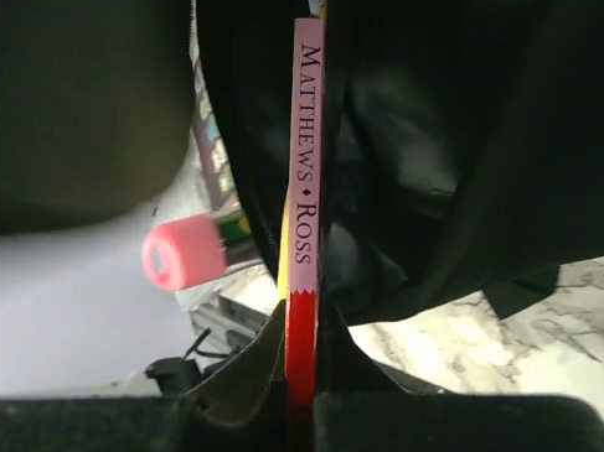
estimated depth of the surface at (551, 302): 213 millimetres
the surface at (30, 338) distance from viewpoint: 719 millimetres
sensor-to-surface at (514, 294) distance: 228 millimetres
the surface at (511, 299) distance from viewpoint: 230 millimetres
the surface at (335, 385) distance from viewpoint: 82 millimetres
